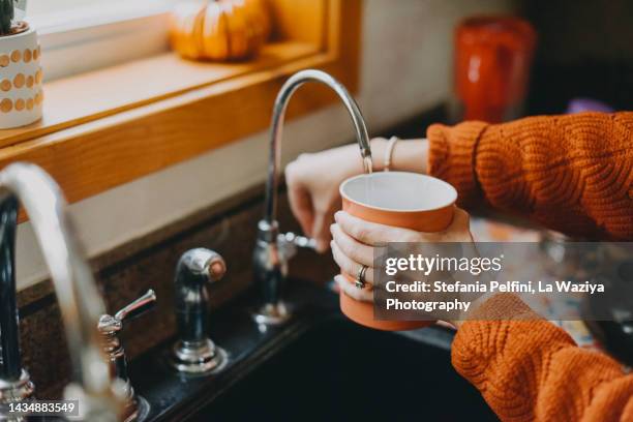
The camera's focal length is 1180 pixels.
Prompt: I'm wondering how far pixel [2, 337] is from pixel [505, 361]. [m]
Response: 0.38 m

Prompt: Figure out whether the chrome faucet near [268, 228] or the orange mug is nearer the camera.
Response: The orange mug

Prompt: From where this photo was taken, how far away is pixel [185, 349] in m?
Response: 1.00 m

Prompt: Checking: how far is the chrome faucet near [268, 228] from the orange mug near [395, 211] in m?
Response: 0.19 m

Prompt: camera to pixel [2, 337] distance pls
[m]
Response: 0.83 m

